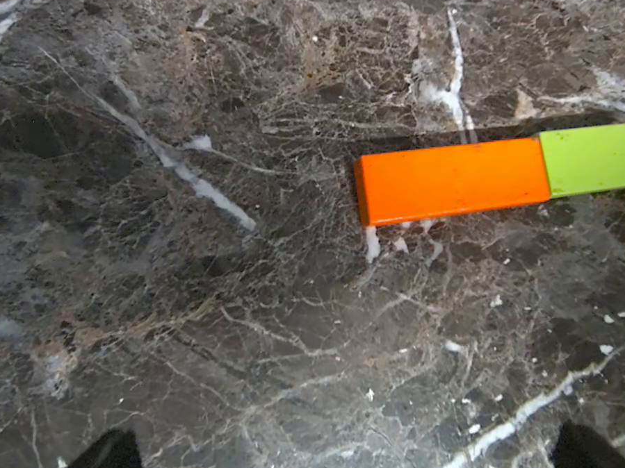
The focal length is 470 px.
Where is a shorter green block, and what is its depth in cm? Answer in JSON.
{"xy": [599, 158], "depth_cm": 22.7}
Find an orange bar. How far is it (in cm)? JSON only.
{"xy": [442, 182], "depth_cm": 20.9}
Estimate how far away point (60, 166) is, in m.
0.192
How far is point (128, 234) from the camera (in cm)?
19.3
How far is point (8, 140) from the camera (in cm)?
19.0
